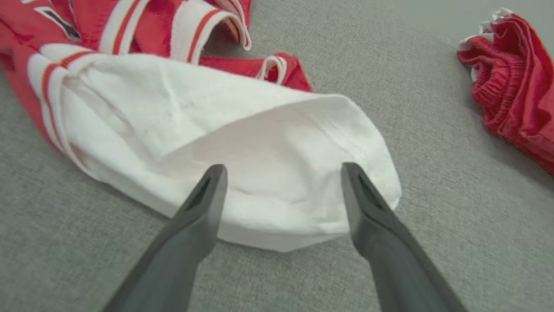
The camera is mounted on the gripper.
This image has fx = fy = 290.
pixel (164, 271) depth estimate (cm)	7
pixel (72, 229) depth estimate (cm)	11
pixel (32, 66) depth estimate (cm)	10
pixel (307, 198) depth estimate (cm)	11
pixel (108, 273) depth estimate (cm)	11
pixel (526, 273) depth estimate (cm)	16
